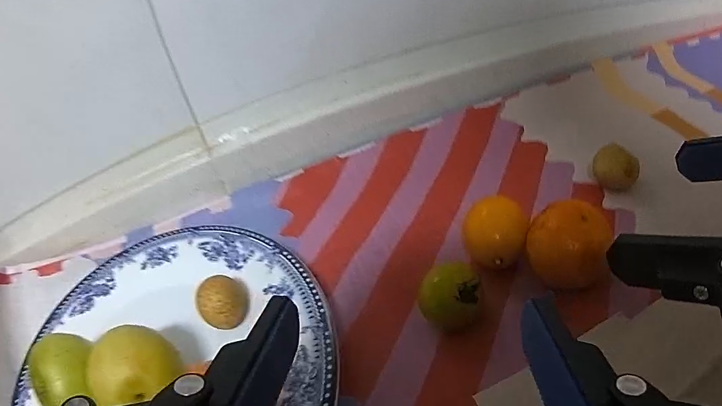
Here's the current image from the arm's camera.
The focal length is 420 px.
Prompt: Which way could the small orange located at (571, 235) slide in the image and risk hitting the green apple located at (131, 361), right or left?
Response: Left.

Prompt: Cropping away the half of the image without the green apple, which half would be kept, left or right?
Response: Left.

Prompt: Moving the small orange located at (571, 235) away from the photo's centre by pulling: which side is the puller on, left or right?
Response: Right.

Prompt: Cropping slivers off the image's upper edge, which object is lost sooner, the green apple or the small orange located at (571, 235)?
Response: The small orange.

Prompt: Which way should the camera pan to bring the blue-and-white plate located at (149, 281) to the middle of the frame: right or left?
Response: Left.

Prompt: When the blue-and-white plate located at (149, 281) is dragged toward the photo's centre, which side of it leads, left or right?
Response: Right.

